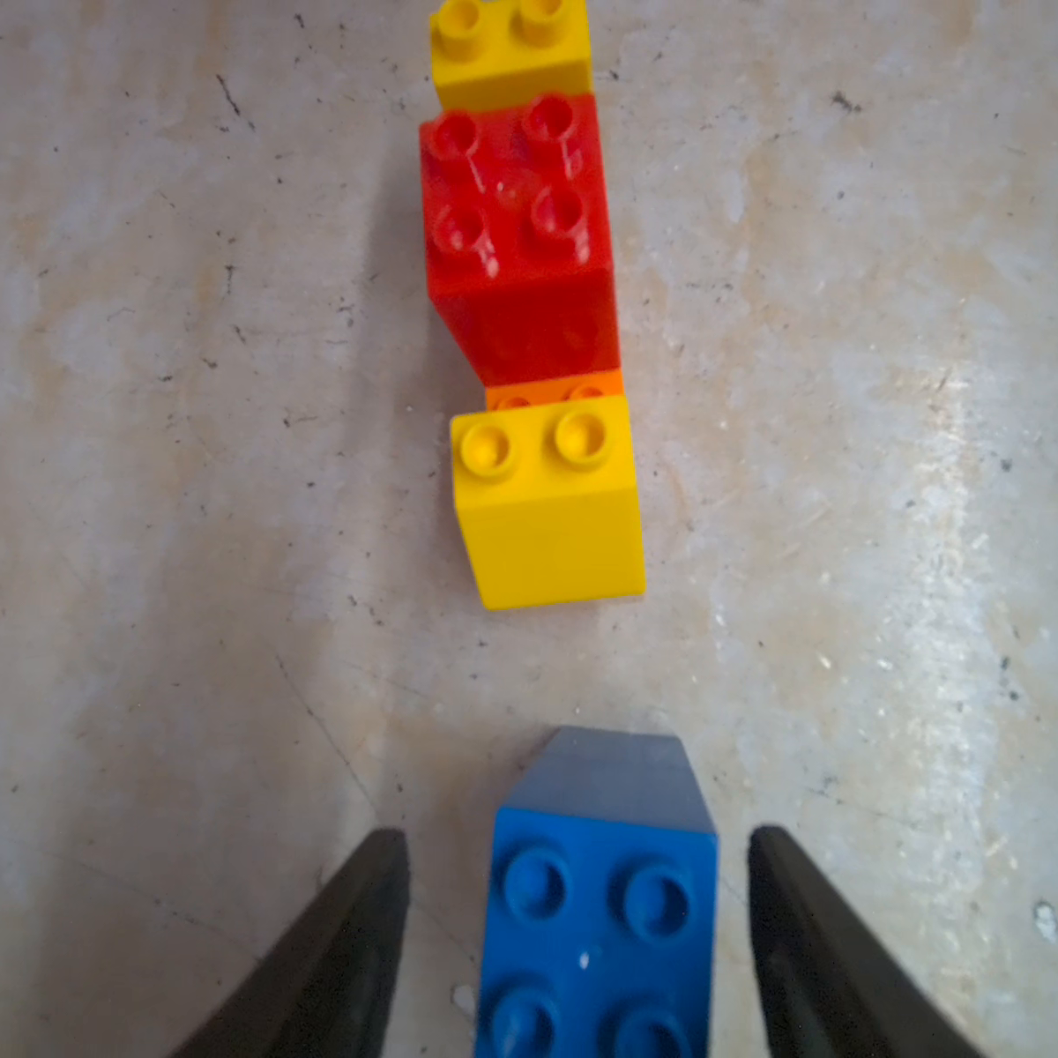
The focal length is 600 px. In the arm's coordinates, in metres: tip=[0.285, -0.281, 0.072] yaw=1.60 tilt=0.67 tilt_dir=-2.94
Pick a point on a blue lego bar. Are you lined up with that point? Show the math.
Blue lego bar: at (594, 934)
Going straight down, the gripper lands at: (572, 858)
Gap right in the picture ≈ 0.005 m
Gap up in the picture ≈ -0.001 m
Picture right, in the arm's axes = (cos(yaw), sin(yaw)) = (cos(1.60), sin(1.60)) = (-0.029, 1.000)
Picture up, in the arm's axes = (-sin(yaw), cos(yaw)) = (-1.000, -0.029)
Move = gap right × picture right + gap up × picture up = 0.005 × (-0.029, 1.000) + (-0.001) × (-1.000, -0.029) = (0.001, 0.005) m
Target = tip + move = (0.285, -0.281) + (0.001, 0.005) = (0.286, -0.276) m
Distance to move = √(0.001² + 0.005²) = 0.005 m
Lined up (within 0.02 m)? 0.005 < 0.02, so yes
